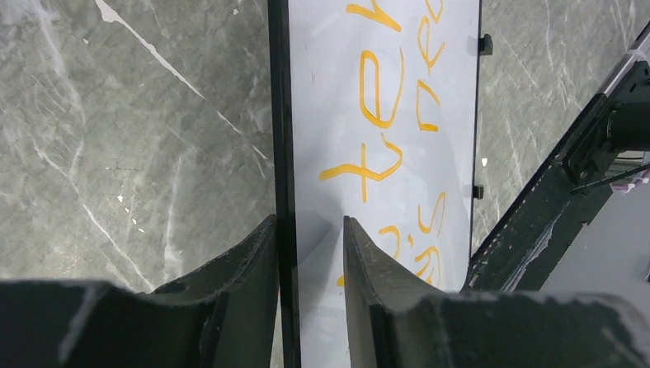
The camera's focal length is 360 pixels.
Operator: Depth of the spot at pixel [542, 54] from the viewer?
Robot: About 41.9 cm.
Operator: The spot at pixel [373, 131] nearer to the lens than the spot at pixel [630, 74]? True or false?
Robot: True.
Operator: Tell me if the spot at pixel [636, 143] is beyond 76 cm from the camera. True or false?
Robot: False.
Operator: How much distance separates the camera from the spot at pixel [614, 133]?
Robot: About 45.4 cm.
